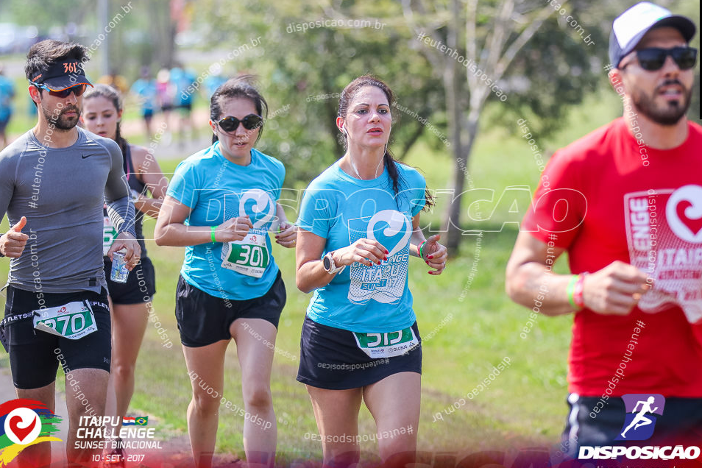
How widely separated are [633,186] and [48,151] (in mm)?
3306

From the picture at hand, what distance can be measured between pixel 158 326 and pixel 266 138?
11.8 meters

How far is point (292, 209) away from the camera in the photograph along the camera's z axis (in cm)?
1247

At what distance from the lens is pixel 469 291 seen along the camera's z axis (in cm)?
2550

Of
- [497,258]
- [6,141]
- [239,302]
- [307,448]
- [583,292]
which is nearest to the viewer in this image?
[583,292]

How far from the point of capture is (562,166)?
220 inches

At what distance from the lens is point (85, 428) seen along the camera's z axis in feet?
25.7

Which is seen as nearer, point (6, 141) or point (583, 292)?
point (583, 292)

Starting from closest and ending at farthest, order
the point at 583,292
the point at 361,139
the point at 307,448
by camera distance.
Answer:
1. the point at 583,292
2. the point at 361,139
3. the point at 307,448

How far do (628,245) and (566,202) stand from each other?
28 centimetres

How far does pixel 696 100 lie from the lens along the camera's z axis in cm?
3581

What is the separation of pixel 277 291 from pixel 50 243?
172cm

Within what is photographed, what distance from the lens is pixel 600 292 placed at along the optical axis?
16.9ft

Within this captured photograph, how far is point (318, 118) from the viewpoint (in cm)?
3104

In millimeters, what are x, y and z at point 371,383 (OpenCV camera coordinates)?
(95, 698, 7416)

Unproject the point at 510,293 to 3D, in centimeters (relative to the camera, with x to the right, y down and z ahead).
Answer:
(58, 22, 581)

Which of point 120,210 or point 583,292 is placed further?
point 120,210

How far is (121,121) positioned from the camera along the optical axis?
10.7 meters

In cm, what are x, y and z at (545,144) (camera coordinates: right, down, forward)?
(437, -201, 3555)

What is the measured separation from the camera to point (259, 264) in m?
8.93

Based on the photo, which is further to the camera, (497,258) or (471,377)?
(497,258)

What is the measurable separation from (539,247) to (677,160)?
0.58m

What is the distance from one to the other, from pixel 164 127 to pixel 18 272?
112 feet
